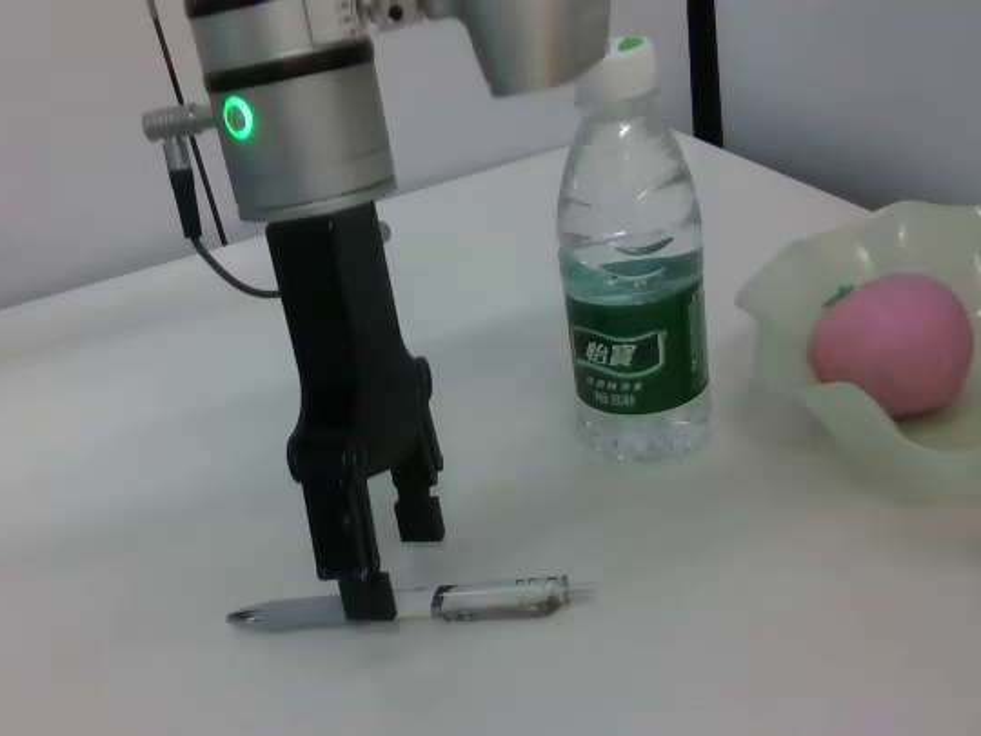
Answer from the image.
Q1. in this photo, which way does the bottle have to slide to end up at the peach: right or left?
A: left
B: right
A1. B

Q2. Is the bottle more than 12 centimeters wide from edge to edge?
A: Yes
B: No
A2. B

